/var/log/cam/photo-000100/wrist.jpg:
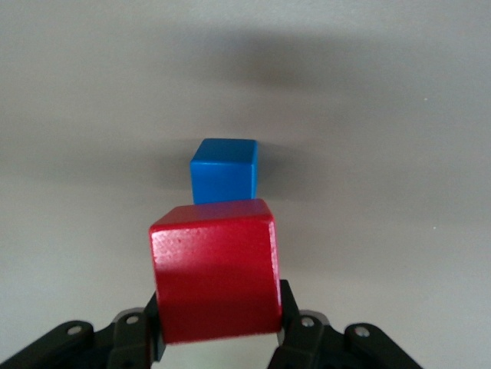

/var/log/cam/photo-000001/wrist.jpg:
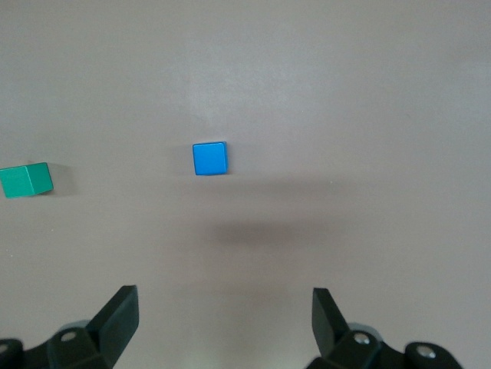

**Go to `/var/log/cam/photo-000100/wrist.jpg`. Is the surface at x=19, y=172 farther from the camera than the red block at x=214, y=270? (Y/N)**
Y.

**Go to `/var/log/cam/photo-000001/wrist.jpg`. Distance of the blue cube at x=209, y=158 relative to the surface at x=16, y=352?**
Approx. 38.6 centimeters.

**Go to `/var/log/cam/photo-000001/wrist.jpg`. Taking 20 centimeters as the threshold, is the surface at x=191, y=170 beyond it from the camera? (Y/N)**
Y.

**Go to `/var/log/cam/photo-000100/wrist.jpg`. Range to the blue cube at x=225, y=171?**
Approx. 22.6 centimeters.

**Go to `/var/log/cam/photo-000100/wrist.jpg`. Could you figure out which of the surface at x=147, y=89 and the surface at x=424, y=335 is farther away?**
The surface at x=424, y=335.

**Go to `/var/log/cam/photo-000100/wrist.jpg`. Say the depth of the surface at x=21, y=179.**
Approx. 30.2 centimeters.

